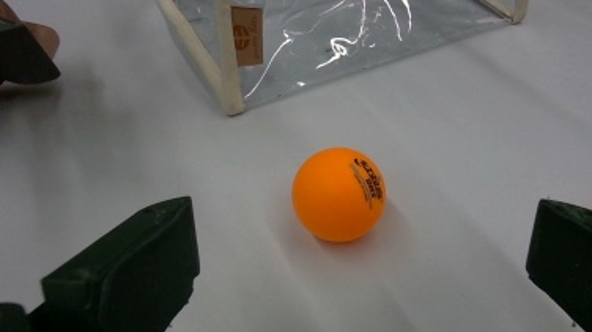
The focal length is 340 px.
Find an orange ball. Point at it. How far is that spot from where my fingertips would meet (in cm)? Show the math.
Where the fingertips would meet: pixel (360, 208), depth: about 11.2 cm
Orange ball: pixel (339, 192), depth: about 13.0 cm
Forward = object depth - fingertip depth = 13.0 - 11.2 = 1.8 cm
Right of the fingertips: about -0.7 cm
Down from the fingertips: about -0.5 cm
Straight-line distance = sqrt(forward^2 + right^2 + down^2) = sqrt(1.8^2 + (-0.7)^2 + (-0.5)^2) = 2.0 cm
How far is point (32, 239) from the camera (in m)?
0.155
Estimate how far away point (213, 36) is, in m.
0.254
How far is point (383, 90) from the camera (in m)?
0.224
